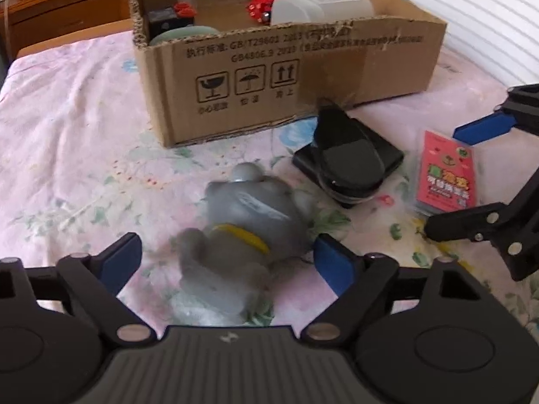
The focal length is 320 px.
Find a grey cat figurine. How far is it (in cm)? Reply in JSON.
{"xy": [259, 221], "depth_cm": 13.7}
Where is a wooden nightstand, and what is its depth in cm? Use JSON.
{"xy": [65, 6], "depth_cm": 87.2}
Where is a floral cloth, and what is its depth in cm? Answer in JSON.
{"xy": [91, 176], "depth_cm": 19.9}
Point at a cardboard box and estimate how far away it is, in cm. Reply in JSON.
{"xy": [250, 77], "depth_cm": 19.5}
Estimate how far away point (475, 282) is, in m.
0.068
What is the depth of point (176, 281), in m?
0.152
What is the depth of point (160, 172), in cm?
19.9
